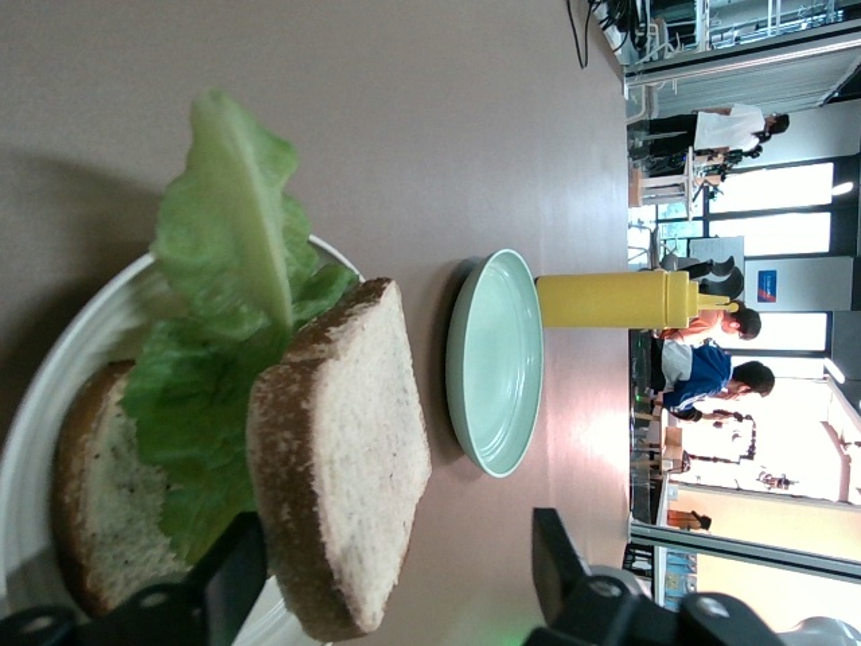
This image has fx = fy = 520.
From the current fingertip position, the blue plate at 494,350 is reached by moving seven centimetres right, one centimetre up and thirty-four centimetres forward.
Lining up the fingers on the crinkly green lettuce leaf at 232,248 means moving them six centimetres left and nine centimetres up.
